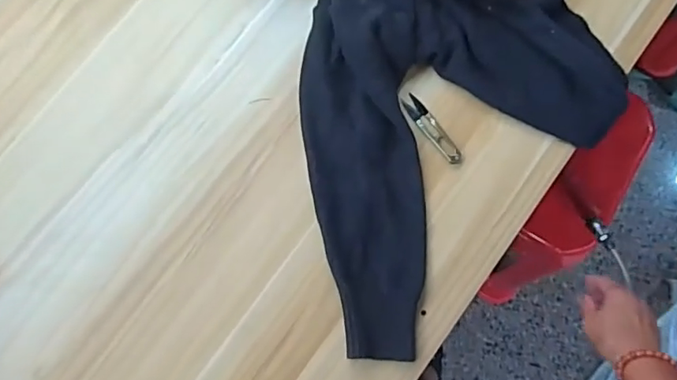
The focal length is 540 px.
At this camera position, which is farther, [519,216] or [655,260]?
[655,260]

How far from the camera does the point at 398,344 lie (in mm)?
588

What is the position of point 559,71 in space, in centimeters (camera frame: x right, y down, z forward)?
(26.0, -14.0, 63.0)

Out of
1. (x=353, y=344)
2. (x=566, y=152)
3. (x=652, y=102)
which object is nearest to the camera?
(x=353, y=344)

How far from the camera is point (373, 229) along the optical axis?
61.3 centimetres

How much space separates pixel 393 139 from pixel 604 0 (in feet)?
1.083

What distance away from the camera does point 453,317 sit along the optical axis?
60.9 cm

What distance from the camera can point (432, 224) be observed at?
2.060ft

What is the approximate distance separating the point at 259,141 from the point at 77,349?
1.027 ft

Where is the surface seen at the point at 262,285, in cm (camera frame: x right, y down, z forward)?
(-8.8, 11.0, 62.1)

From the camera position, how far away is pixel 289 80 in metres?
0.655

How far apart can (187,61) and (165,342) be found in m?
0.339

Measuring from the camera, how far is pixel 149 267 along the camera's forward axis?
0.622 meters

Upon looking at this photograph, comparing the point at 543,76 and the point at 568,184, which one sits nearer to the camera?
the point at 543,76

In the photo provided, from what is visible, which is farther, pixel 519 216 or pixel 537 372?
pixel 537 372

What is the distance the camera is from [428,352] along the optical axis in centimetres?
60.4

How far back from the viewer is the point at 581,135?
64.2 cm

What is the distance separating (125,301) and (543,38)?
1.893 ft

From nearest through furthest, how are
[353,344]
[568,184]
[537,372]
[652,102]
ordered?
[353,344] < [568,184] < [537,372] < [652,102]

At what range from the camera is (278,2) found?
26.63 inches

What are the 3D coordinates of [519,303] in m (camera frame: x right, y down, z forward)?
(0.443, 0.279, 1.311)

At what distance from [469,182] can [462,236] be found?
6.7cm

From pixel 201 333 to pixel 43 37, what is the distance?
417mm
